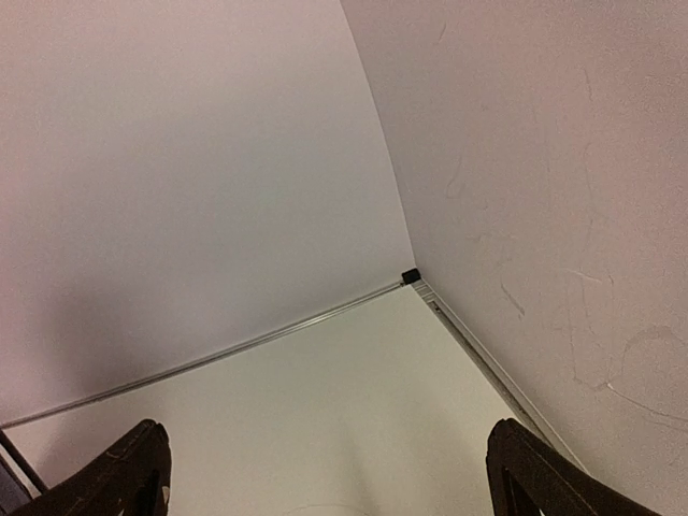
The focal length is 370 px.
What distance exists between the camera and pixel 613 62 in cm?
14.0

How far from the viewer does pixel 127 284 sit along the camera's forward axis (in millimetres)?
566

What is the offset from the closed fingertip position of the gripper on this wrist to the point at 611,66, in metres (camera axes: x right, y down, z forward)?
(0.146, -0.155, 0.049)

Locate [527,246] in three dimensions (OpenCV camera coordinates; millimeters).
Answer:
(170, -11, 301)

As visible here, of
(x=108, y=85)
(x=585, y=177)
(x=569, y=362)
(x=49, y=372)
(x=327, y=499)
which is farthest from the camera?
(x=49, y=372)

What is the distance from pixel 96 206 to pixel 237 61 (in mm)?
316

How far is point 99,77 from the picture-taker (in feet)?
1.411

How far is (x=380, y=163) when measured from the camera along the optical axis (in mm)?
585

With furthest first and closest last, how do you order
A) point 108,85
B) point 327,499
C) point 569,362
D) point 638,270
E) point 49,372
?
point 49,372, point 108,85, point 327,499, point 569,362, point 638,270

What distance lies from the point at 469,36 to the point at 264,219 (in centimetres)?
41.2

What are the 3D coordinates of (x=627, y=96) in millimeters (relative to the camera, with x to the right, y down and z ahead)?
(155, -87, 142)

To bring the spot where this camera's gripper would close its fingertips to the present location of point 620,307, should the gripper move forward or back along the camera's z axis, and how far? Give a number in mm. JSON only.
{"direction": "forward", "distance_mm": 107}

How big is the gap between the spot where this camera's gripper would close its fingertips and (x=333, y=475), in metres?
0.320

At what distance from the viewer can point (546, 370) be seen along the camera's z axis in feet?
1.054

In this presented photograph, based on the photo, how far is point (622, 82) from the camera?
0.460ft

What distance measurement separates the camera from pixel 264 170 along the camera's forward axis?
0.548m

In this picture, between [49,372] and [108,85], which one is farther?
[49,372]

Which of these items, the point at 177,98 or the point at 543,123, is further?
the point at 177,98

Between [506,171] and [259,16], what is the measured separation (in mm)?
410

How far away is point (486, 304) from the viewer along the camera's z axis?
0.428 meters

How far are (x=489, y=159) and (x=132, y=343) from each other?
65.0 centimetres

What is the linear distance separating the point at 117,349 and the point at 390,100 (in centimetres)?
64.3

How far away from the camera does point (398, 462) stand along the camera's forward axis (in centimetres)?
34.8

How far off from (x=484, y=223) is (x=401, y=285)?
31.6cm

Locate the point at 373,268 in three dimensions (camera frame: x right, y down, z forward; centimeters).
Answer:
(6.6, 1.7, 65.7)

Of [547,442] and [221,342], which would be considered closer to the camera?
[547,442]

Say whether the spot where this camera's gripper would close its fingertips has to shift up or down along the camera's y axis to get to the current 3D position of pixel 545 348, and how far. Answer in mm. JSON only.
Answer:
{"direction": "down", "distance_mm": 37}
